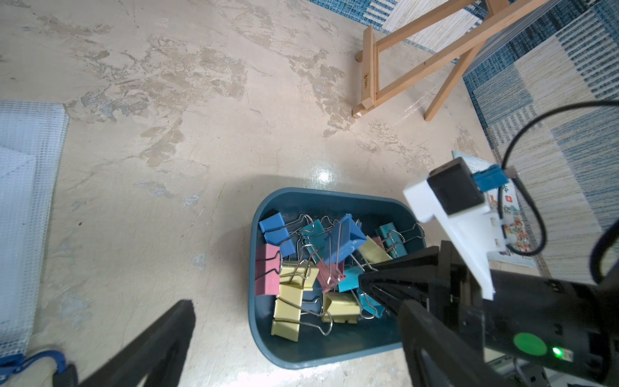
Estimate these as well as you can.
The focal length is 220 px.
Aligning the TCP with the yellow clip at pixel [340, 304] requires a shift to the right.
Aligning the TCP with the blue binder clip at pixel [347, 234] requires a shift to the right.
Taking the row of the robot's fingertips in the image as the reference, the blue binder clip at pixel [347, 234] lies above it.
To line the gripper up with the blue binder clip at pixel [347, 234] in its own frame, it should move 54 millimeters right and 67 millimeters down.
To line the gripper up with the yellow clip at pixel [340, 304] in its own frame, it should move 50 millimeters right and 151 millimeters down.
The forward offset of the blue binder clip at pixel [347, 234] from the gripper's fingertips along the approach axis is 134 millimeters.
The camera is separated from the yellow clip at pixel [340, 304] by 265 millimeters.
